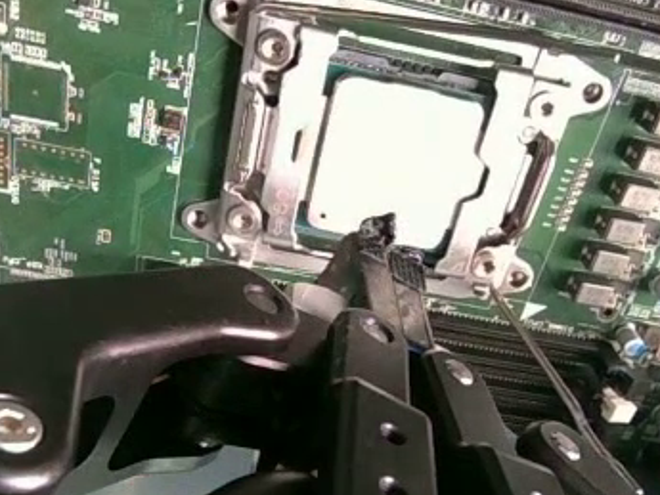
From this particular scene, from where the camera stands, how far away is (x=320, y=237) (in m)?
0.212

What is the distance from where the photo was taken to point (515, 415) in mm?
247

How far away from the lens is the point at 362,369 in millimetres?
106

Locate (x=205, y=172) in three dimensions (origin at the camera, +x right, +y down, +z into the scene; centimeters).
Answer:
(-3.4, -2.0, 20.7)

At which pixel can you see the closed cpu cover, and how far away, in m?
(280, 125), 0.194 m

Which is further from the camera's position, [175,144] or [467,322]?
[467,322]

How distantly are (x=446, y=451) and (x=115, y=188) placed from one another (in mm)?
136

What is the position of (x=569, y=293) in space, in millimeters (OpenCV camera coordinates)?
(71, 14, 227)

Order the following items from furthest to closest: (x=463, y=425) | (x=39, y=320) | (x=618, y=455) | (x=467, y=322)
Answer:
(x=618, y=455), (x=467, y=322), (x=463, y=425), (x=39, y=320)

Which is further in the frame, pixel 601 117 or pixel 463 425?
pixel 601 117

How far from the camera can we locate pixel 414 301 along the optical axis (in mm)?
143

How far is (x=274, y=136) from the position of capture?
195 millimetres

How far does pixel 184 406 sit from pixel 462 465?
0.039 meters

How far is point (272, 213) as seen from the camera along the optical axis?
0.671 feet

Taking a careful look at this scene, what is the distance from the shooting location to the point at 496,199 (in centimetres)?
20.4

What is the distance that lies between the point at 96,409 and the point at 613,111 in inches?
6.40

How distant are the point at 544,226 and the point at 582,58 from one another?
4.7 centimetres

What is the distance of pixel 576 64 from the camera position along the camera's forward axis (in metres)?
0.195
